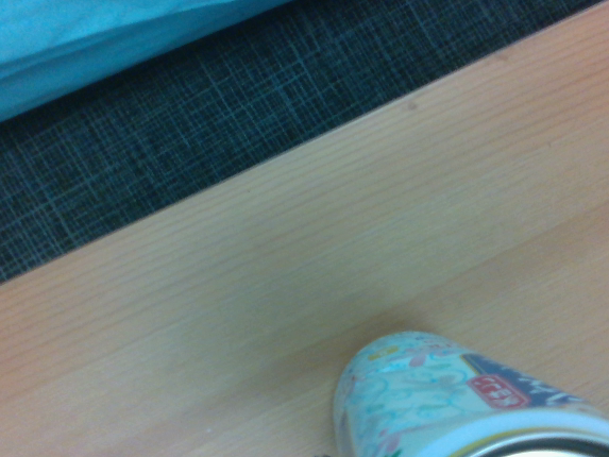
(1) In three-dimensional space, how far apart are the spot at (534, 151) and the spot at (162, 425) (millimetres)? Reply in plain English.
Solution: The distance separating the spot at (534, 151) and the spot at (162, 425) is roughly 150 millimetres.
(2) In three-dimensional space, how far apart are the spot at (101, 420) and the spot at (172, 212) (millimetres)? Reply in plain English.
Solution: The estimated distance from the spot at (172, 212) to the spot at (101, 420) is 70 millimetres.
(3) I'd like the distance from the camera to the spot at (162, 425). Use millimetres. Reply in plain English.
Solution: In camera coordinates, the spot at (162, 425) has a depth of 209 millimetres.
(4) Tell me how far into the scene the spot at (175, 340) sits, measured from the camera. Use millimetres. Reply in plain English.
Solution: The range from the camera to the spot at (175, 340) is 205 millimetres.
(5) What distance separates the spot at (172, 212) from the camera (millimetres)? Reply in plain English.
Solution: The camera sees the spot at (172, 212) at a depth of 198 millimetres.
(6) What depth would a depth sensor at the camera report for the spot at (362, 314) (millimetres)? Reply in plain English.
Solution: The spot at (362, 314) sits 209 millimetres from the camera.
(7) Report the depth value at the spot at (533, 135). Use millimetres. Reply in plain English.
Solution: The distance from the camera to the spot at (533, 135) is 211 millimetres.
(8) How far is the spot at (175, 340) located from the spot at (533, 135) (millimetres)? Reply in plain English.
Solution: A string stretched from the spot at (175, 340) to the spot at (533, 135) would measure 133 millimetres.
